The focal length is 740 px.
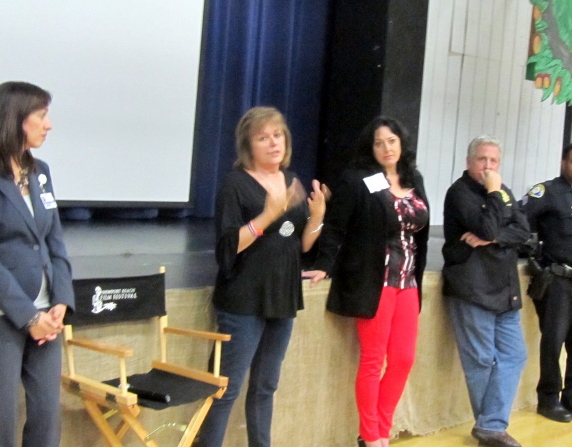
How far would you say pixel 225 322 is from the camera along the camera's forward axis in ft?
8.20

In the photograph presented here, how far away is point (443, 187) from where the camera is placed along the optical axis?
6074mm

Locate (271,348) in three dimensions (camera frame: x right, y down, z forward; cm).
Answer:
(-5, 43, 258)

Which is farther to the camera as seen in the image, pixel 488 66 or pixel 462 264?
pixel 488 66

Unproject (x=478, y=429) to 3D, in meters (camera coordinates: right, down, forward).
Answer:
(0.88, 0.94, 3.43)

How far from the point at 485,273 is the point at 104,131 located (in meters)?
2.28

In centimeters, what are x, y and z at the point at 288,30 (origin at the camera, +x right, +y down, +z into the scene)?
(1, -133, 511)

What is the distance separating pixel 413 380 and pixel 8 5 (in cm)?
275

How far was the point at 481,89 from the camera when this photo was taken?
627 centimetres

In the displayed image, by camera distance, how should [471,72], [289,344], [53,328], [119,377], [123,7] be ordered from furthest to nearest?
1. [471,72]
2. [123,7]
3. [289,344]
4. [119,377]
5. [53,328]

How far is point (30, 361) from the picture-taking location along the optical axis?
6.55 feet

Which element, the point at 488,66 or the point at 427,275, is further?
the point at 488,66

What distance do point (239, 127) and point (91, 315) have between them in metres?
0.79

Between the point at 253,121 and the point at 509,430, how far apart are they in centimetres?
219

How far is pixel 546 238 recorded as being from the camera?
12.5ft

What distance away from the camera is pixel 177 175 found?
15.5 ft

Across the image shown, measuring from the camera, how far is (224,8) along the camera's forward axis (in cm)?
483

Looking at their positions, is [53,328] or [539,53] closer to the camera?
[53,328]

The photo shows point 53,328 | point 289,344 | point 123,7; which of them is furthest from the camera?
point 123,7

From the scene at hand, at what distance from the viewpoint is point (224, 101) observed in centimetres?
496

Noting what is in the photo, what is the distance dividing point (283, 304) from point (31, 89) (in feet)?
3.49

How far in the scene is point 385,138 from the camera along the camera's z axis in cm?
289

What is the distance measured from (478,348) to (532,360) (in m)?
0.88
